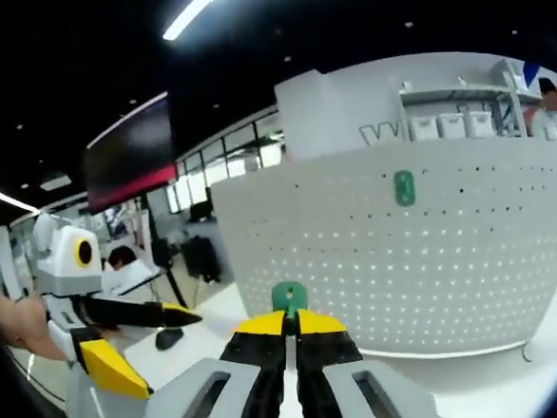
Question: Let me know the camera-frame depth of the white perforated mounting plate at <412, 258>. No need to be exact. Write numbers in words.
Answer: Twenty-two centimetres.

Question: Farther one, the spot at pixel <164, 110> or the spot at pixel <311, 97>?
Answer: The spot at pixel <311, 97>.

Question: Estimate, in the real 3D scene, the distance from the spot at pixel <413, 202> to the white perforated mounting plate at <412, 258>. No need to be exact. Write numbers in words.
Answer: Eight centimetres.

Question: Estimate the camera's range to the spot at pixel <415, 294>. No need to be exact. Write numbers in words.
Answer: Twenty-three centimetres.

